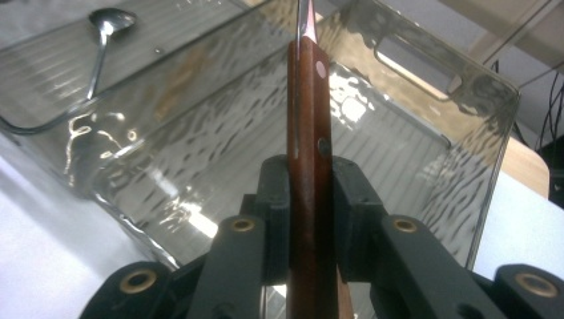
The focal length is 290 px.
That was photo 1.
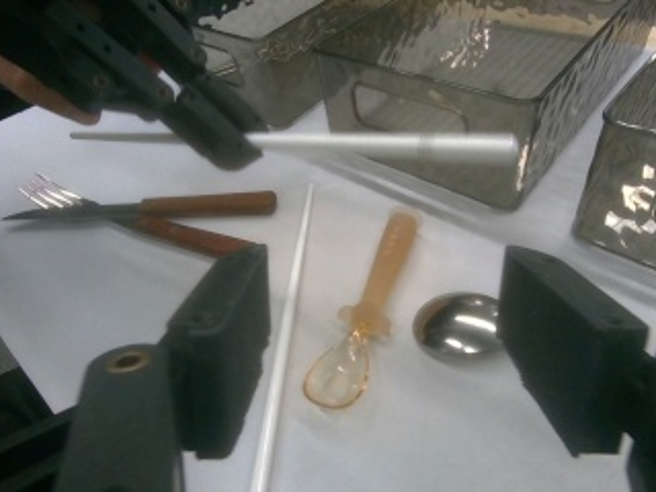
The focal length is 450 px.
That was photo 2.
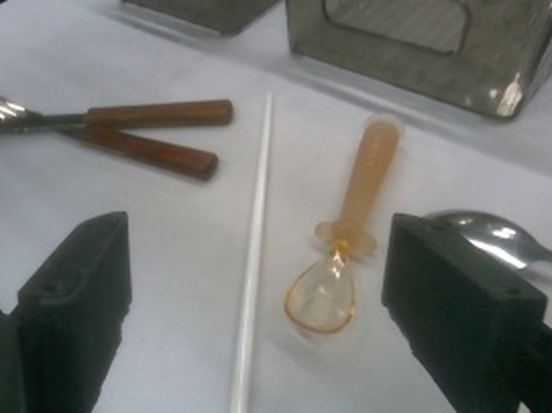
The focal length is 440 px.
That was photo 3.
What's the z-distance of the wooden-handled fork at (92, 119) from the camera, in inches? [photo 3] About 10.9 inches
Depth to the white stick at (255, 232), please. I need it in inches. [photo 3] About 8.6 inches
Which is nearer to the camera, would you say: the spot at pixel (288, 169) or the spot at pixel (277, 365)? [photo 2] The spot at pixel (277, 365)
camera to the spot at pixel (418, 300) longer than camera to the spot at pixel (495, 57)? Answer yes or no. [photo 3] No
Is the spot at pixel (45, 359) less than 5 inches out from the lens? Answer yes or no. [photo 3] Yes
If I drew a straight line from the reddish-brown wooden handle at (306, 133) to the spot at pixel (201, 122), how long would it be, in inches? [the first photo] About 6.6 inches
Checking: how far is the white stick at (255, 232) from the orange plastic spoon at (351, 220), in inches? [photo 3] About 1.8 inches
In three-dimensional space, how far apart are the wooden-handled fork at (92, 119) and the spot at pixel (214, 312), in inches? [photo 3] About 6.4 inches
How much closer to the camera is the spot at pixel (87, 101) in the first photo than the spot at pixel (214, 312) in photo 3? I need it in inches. 2.5 inches
